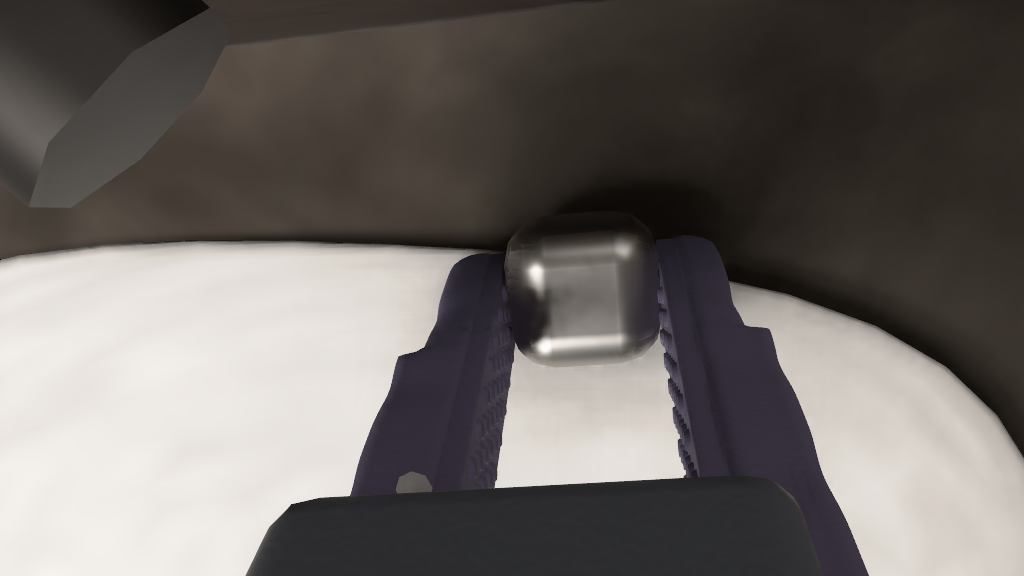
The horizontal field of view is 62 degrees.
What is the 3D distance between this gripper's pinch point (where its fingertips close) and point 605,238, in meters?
0.021

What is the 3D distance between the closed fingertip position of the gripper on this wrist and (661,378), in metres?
0.025

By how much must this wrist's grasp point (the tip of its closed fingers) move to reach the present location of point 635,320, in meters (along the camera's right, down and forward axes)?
(0.008, 0.006, -0.017)

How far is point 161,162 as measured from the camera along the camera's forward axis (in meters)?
0.172

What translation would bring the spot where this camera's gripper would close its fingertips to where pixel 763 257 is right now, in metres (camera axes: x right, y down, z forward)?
(0.036, -0.005, 0.003)

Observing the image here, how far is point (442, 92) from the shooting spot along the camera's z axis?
162 mm

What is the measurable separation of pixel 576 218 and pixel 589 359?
25mm

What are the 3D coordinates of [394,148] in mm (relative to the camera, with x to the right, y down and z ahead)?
(-23, -27, 167)

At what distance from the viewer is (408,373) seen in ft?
0.419

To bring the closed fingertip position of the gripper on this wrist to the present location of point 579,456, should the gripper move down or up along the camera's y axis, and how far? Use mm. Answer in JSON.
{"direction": "down", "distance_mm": 36}

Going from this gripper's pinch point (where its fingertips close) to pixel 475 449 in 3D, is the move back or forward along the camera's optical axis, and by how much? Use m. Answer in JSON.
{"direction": "back", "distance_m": 0.053}

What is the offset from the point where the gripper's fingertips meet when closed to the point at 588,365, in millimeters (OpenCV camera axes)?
(1, 16, 5)

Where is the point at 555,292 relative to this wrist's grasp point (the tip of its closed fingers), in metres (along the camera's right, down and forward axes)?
(-0.007, 0.001, -0.018)

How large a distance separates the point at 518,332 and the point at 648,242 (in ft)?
0.093

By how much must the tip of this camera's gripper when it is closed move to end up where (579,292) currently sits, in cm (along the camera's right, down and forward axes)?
(-0.2, 0.1, -1.8)

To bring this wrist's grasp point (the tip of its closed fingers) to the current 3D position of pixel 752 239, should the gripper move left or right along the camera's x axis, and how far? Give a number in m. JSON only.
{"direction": "right", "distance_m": 0.033}

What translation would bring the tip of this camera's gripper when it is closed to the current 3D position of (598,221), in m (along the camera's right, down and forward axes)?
(0.001, -0.011, -0.016)

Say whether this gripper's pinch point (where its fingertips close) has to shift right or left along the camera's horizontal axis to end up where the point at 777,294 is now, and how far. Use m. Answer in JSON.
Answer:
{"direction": "right", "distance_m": 0.038}

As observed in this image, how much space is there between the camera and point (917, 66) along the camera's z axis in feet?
0.503

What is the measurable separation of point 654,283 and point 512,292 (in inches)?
1.00
